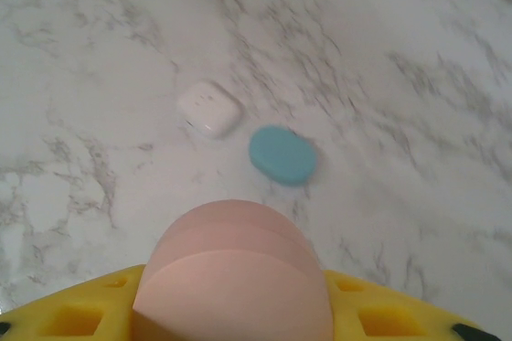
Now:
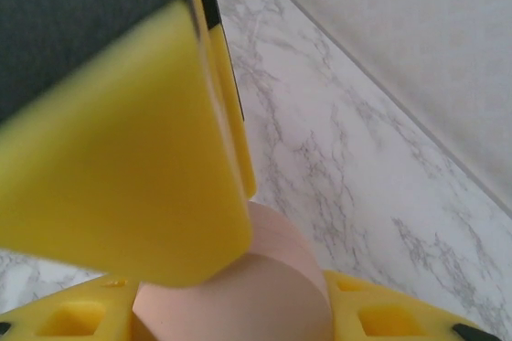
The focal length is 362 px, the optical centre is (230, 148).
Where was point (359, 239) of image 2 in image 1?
[355, 88]
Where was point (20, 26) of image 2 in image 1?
out of view
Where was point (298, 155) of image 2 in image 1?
[267, 21]
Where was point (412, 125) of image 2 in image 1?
out of view
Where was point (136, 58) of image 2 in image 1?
out of view
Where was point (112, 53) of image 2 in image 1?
out of view
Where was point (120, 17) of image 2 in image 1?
out of view
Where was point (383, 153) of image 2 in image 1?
out of view
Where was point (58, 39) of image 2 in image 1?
out of view
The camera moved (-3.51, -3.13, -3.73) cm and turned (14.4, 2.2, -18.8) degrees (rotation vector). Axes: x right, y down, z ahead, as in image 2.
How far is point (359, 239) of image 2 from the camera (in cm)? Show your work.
Same point in image 1: (355, 88)
Lens distortion: small
Without the rotation = (355, 88) rotated by (-14.4, -2.2, 18.8) degrees = (338, 219)
Disparity in x = 338 - 359 = -21 px
Pixels from centre = 338 - 230 = 108 px
Depth = (focal length * move right - pixels from centre * move ahead) / disparity = (362 * (-3.51) - 108 * (-3.73)) / (-21) = (-1270.62 - (-402.84)) / (-21) = -867.78 / (-21) = 41.3 cm
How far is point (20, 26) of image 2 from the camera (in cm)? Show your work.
Same point in image 1: out of view, so can't triangulate
Depth by eye ≈ 4.6 cm
